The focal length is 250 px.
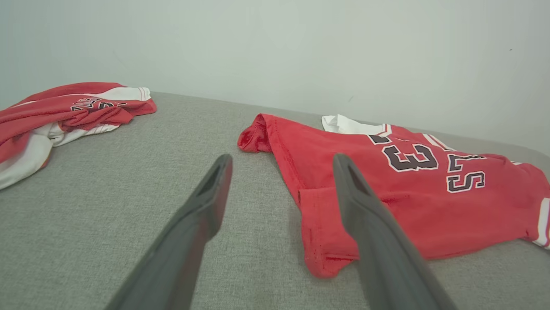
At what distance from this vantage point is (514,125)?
0.725 metres

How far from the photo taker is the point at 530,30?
58.9 cm

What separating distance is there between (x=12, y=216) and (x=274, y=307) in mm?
232

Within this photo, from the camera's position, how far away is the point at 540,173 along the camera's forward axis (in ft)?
1.125

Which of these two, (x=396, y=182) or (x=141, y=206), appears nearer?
(x=141, y=206)

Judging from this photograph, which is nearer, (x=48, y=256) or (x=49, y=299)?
(x=49, y=299)

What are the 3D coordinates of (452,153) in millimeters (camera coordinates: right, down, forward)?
(247, -2, 335)

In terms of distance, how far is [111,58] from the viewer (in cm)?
59.6

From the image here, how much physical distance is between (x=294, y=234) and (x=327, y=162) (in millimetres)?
91

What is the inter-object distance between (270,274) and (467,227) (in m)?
0.217

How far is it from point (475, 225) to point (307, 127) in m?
0.222

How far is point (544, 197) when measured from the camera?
30.3 cm

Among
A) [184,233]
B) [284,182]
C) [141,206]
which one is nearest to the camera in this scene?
[184,233]

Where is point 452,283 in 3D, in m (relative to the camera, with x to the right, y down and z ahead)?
(0.159, 0.115, 0.213)

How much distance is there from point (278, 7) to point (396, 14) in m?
0.278

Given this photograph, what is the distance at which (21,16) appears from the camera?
1.774 feet

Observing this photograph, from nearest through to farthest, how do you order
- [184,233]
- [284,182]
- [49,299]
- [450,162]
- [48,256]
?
[184,233], [49,299], [48,256], [284,182], [450,162]

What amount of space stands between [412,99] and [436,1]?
0.779ft

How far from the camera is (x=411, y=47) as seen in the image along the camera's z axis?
0.607 metres

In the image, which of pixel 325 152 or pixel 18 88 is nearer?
pixel 325 152

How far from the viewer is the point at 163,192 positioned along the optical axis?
0.246 m

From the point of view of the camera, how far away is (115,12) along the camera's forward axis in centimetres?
54.9

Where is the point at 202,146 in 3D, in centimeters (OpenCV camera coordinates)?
(-9.1, -1.1, 32.0)
